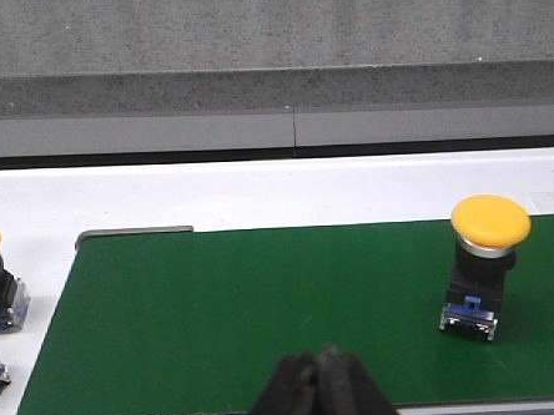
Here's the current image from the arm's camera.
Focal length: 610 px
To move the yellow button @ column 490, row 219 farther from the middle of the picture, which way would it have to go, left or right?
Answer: Right.
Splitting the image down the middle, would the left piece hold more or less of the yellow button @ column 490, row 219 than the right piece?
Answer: Less.
